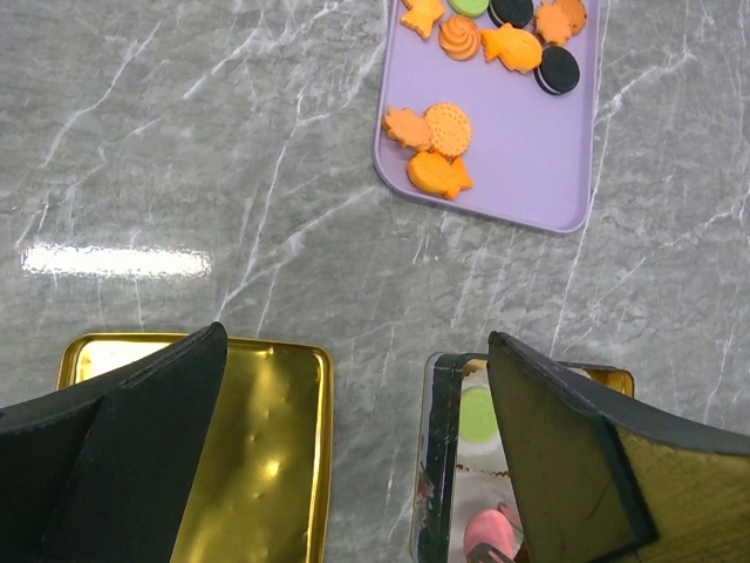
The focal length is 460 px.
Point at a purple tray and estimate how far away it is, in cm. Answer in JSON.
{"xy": [527, 158], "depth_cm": 43.2}
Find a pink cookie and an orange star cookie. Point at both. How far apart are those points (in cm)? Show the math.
Pink cookie: at (490, 528), depth ≈ 36.9 cm
Orange star cookie: at (420, 20), depth ≈ 39.4 cm
Offset in the image plane ≈ 42.9 cm
Depth offset = 39.4 - 36.9 = 2.5 cm
Total distance = √(offset in the image plane² + depth offset²) = √(42.9² + 2.5²) = 43.0 cm
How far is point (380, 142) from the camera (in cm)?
37.9
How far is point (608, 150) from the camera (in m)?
0.473
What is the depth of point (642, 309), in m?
0.469
